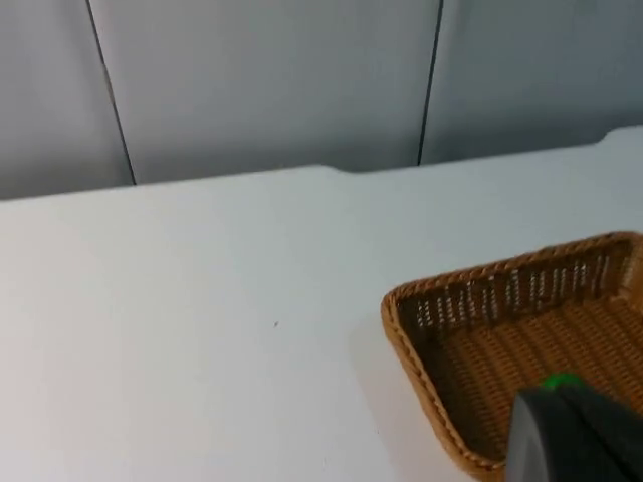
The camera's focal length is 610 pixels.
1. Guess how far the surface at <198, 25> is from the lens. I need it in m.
Depth: 0.689 meters.
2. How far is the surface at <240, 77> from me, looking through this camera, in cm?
I'd say 73.9 centimeters.
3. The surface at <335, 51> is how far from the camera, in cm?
About 73.9 centimeters from the camera.
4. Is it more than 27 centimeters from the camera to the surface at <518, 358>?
yep
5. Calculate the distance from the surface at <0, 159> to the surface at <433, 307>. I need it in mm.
It comes to 569 millimeters.
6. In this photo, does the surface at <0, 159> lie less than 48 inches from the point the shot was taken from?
yep
